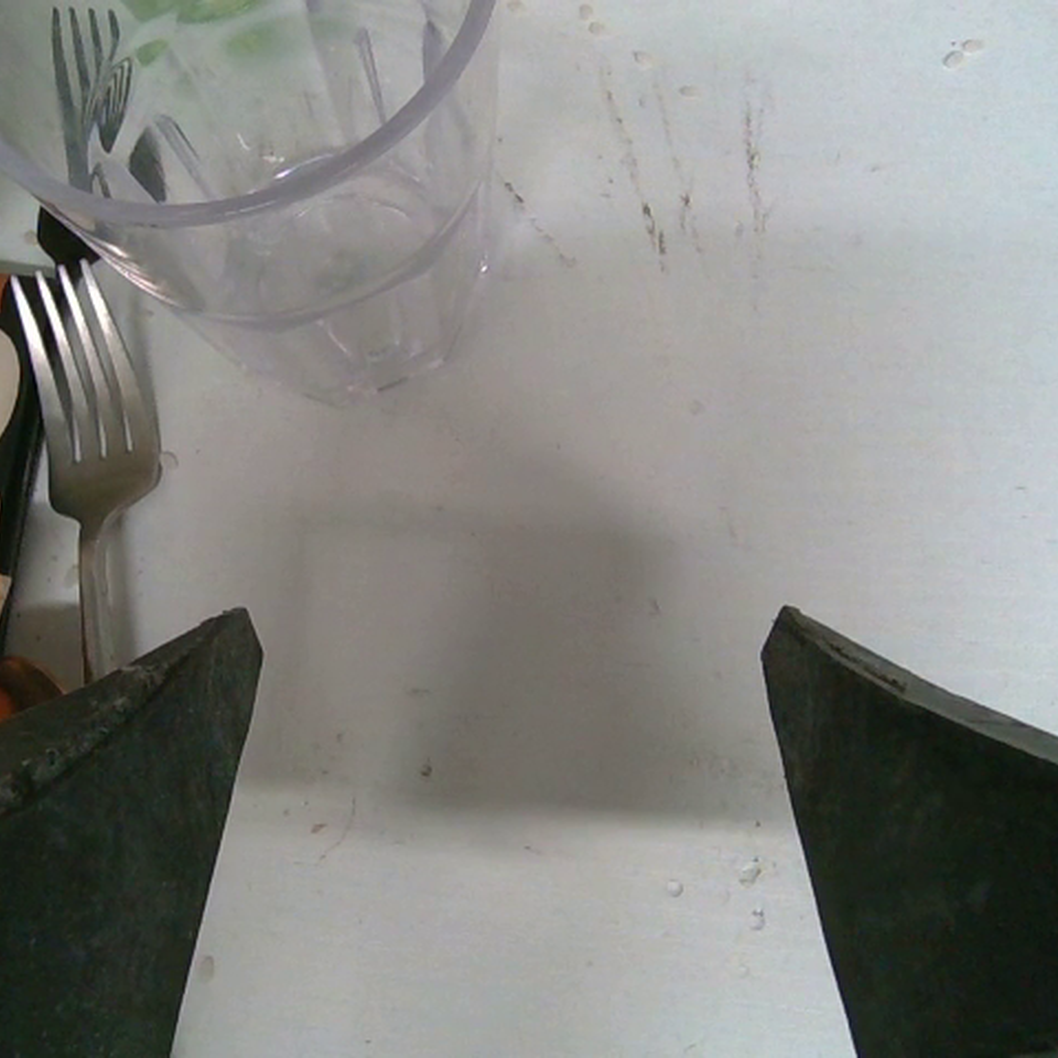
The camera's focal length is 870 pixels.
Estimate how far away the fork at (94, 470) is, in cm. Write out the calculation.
Physical size ≈ 2.5 cm
Edges: (49, 479), (159, 459)
Size in the image = √((159 − 49)² + (479 − 459)²) = 112 px
Distance from the camera = focal length × physical size ÷ size in the image = 870 × 2.5 ÷ 112 = 19.4 cm
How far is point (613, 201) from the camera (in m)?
0.202
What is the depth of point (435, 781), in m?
0.175
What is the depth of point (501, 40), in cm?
21.6
